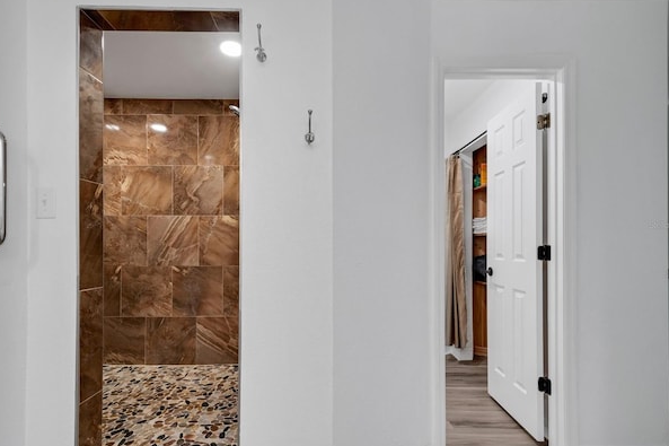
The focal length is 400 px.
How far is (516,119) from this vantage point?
2578 mm

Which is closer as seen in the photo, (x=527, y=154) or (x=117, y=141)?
(x=527, y=154)

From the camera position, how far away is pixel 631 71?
6.92 feet

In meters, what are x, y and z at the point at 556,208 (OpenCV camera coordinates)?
(1.17, -0.08, 2.15)

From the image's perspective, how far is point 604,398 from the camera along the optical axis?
2067 millimetres

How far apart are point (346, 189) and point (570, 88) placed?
4.30ft

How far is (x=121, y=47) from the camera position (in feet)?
7.06

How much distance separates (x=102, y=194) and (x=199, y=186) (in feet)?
5.49

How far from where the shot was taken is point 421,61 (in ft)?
6.51

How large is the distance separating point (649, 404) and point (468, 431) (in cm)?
92

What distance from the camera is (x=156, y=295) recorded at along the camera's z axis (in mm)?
3421

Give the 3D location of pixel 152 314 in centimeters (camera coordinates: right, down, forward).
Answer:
(-150, 76, 331)

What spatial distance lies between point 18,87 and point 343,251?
5.14 feet

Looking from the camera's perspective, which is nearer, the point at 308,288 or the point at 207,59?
the point at 308,288

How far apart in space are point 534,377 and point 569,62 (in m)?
1.71

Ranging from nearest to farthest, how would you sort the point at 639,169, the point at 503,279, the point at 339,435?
the point at 339,435 → the point at 639,169 → the point at 503,279

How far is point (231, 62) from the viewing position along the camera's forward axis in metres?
2.08

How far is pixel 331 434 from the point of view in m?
1.79

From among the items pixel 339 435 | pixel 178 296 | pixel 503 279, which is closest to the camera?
pixel 339 435

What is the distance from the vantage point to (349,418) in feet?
5.85

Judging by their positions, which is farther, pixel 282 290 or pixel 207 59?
pixel 207 59

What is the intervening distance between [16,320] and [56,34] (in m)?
1.25

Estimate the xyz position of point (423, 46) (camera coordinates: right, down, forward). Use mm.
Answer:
(440, -871, 2011)
